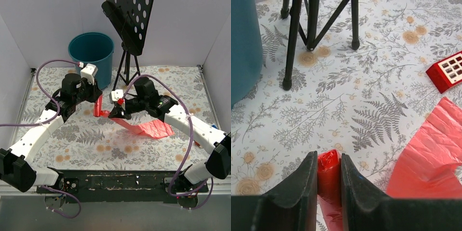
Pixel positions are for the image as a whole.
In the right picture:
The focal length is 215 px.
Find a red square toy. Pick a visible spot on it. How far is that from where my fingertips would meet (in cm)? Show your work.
Where the fingertips would meet: pixel (330, 159), depth ≈ 14.9 cm
Red square toy: pixel (452, 69), depth ≈ 46.8 cm
Ahead = object depth - fingertip depth = 46.8 - 14.9 = 31.9 cm
Right of the fingertips ≈ 26.7 cm
Down from the fingertips ≈ -15.8 cm
Distance = sqrt(ahead^2 + right^2 + down^2) = sqrt(31.9^2 + 26.7^2 + (-15.8)^2) = 44.5 cm
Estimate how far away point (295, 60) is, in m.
0.456
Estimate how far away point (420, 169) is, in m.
0.422
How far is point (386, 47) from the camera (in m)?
0.501
